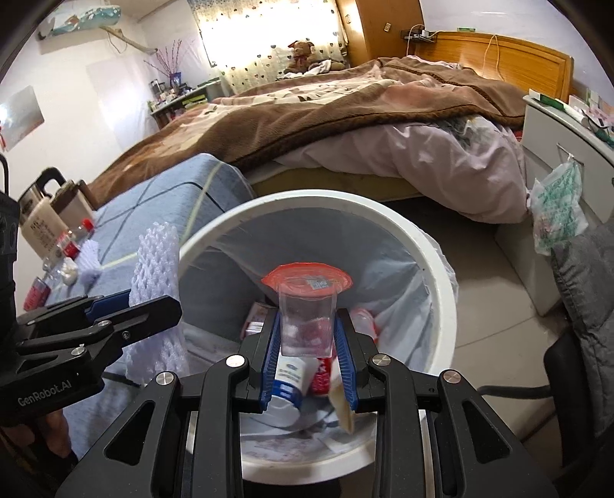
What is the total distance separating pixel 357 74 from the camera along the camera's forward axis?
4.211 feet

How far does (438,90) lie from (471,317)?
2.338 feet

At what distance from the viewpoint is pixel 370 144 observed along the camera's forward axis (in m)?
0.49

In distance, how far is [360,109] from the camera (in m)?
0.49

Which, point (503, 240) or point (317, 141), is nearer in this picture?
point (317, 141)

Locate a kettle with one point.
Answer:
(40, 215)

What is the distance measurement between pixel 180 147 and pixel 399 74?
48.07 inches

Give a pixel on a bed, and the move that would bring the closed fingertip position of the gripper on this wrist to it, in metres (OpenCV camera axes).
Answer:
[345, 126], offset (0.090, -0.334, 0.344)

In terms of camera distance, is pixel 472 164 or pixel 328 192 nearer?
pixel 328 192

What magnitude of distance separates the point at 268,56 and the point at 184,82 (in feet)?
3.33

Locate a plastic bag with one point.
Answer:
(557, 215)

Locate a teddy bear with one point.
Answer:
(303,52)

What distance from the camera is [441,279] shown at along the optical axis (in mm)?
139

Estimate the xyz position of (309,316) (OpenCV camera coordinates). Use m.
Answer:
(0.002, 0.028, 0.108)

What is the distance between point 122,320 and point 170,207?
0.841 feet

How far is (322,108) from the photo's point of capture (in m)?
0.50

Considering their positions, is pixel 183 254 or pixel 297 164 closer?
pixel 183 254

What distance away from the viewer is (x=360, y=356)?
8.1 centimetres

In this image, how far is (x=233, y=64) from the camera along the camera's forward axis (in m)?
1.85

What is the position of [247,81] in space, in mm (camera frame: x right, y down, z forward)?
(-641, -1944, 2017)

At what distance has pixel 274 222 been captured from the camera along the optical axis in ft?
0.80
